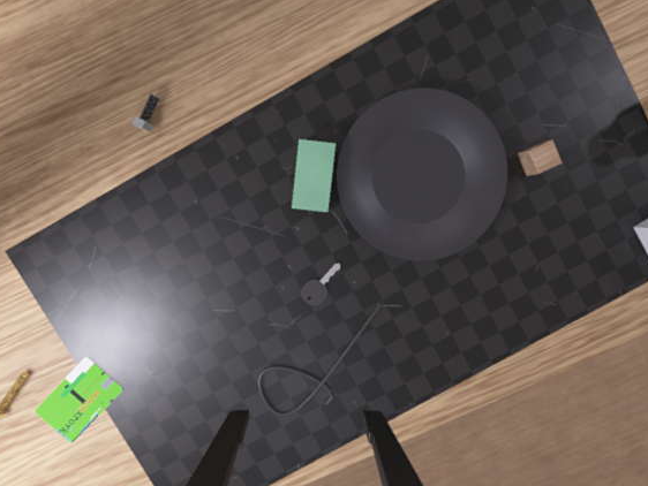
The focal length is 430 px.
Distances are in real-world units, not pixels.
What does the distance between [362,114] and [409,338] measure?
23.9 cm

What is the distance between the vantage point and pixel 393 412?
466 millimetres

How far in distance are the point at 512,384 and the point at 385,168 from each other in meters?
0.273

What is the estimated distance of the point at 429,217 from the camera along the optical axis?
0.445 metres

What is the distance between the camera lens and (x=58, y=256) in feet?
1.464

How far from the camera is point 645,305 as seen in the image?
0.461 meters

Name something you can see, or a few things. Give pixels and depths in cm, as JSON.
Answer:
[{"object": "block", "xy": [313, 175], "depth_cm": 40.9}, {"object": "cube", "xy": [540, 158], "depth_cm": 42.1}, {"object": "card", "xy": [78, 400], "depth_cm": 45.8}, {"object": "key", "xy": [317, 288], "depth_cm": 45.0}, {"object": "bolt", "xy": [147, 114], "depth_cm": 42.5}, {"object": "plate", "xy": [422, 174], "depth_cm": 44.2}]

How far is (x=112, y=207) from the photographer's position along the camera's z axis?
0.443 metres

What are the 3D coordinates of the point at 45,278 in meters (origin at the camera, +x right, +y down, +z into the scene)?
(-0.295, 0.037, 0.448)

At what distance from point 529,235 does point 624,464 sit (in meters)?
1.069

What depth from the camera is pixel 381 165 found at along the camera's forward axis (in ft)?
1.444

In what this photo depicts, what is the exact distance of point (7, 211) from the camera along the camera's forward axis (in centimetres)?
44.2

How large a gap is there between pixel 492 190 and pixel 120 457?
1.615 ft

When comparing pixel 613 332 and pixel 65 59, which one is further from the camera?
pixel 613 332

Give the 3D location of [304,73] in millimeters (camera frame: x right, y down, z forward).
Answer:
(-19, -174, 436)

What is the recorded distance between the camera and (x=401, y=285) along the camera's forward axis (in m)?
0.455
